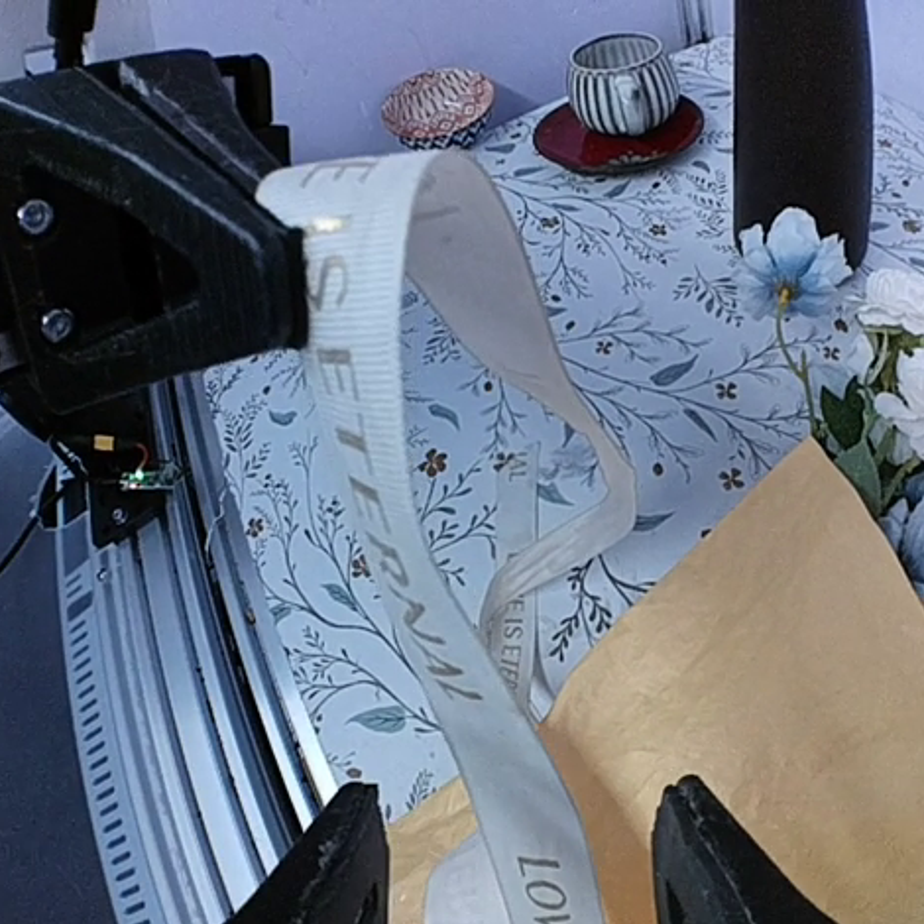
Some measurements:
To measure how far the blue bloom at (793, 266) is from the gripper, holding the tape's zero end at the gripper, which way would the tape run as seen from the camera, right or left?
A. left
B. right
B
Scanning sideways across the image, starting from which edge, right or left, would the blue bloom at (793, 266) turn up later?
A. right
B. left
B
